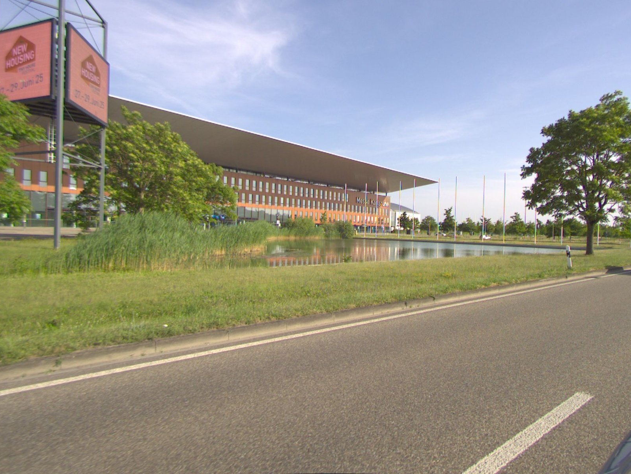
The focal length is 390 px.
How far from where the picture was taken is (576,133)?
31.9 m

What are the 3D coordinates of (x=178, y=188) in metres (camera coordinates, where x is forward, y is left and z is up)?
(40.29, 13.88, 4.70)

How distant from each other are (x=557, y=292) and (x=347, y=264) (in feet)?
33.2

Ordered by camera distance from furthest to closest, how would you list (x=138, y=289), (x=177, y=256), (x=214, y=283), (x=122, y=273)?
(x=177, y=256)
(x=122, y=273)
(x=214, y=283)
(x=138, y=289)

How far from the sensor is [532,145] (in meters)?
35.2

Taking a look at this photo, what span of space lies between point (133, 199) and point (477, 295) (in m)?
32.2

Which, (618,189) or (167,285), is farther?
(618,189)

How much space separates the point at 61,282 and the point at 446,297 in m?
10.7

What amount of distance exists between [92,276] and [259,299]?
20.6 ft

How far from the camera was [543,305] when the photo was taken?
8.19 metres

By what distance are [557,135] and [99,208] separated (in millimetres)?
39368

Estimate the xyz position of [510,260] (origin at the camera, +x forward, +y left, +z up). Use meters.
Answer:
(22.85, -11.64, -1.38)

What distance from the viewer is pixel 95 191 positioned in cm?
3083

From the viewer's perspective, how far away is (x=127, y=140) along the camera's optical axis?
37503 millimetres

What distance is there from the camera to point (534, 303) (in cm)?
836

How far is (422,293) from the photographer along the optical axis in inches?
345

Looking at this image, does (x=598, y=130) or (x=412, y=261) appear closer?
(x=412, y=261)

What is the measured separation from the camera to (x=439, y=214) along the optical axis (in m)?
77.4

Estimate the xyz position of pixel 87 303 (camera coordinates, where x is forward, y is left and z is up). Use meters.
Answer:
(8.83, 4.99, -1.41)

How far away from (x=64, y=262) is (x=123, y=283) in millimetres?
3779

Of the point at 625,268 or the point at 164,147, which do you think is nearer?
the point at 625,268

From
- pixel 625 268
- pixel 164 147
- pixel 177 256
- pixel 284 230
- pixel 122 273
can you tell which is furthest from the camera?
pixel 284 230

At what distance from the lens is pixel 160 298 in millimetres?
9851
